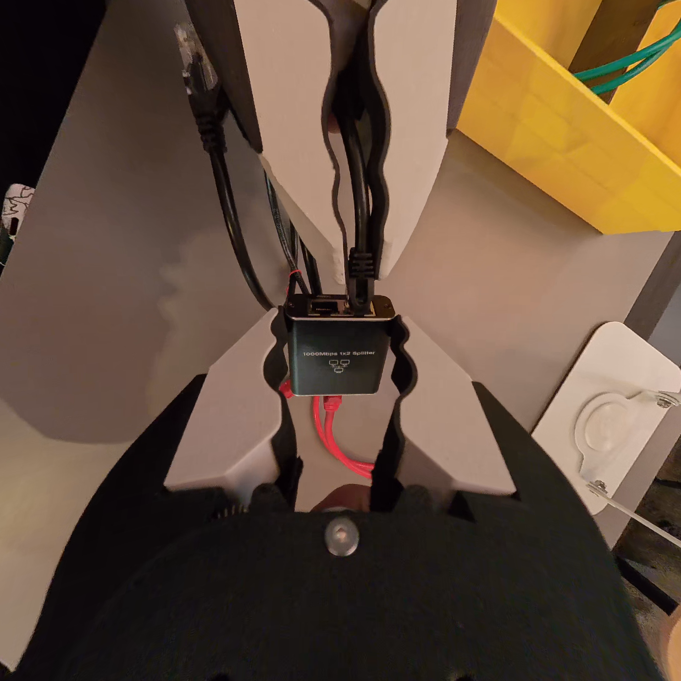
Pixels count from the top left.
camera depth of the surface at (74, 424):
25cm.
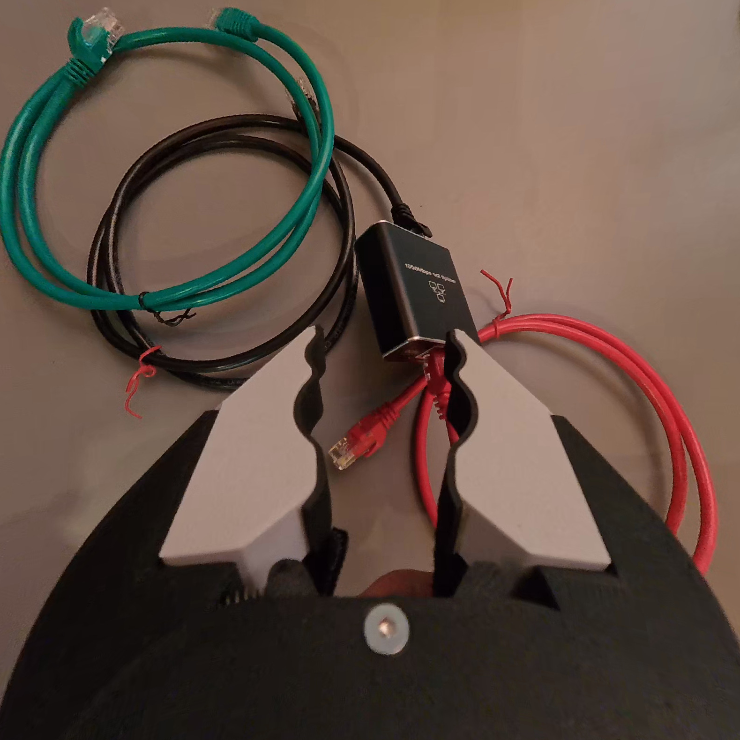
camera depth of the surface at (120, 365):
19cm.
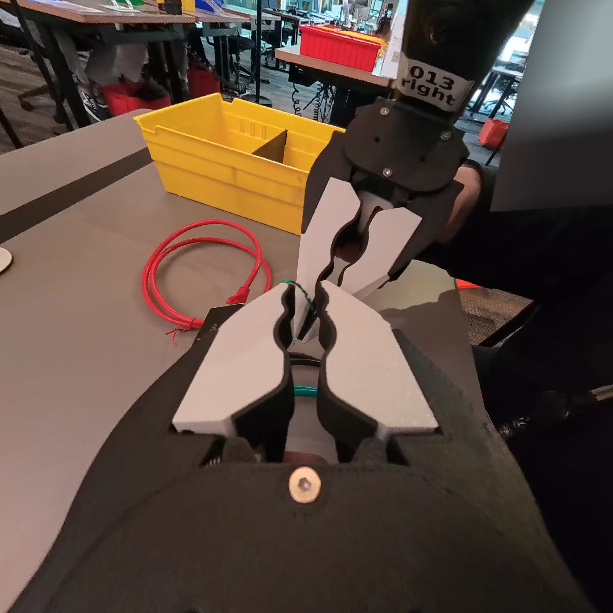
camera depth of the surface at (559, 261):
26cm.
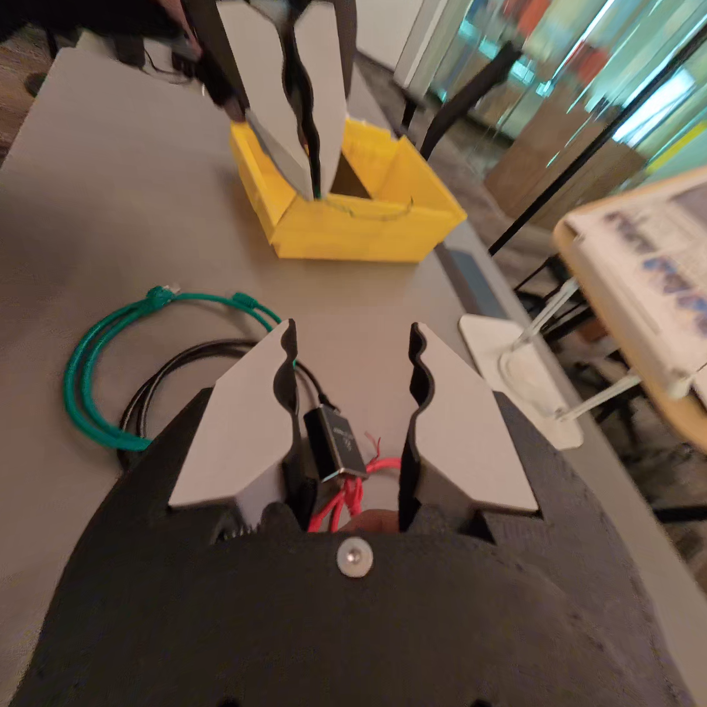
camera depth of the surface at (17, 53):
143cm.
